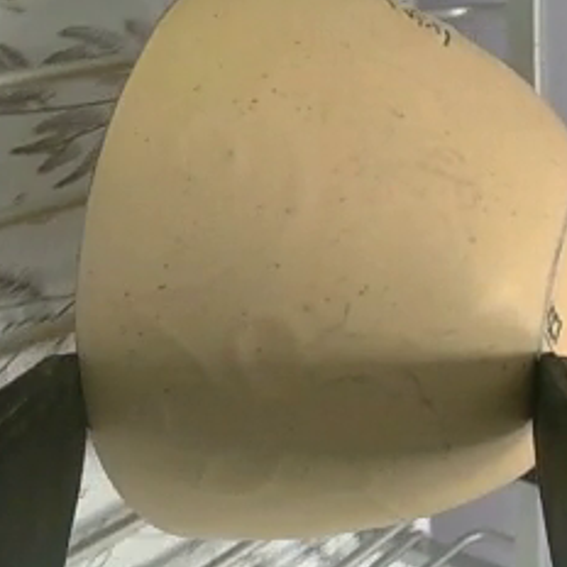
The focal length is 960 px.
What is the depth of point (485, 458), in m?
0.125
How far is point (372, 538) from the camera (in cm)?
35.1
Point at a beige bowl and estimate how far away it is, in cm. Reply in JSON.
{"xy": [338, 243], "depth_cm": 13.4}
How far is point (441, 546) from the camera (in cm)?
38.2
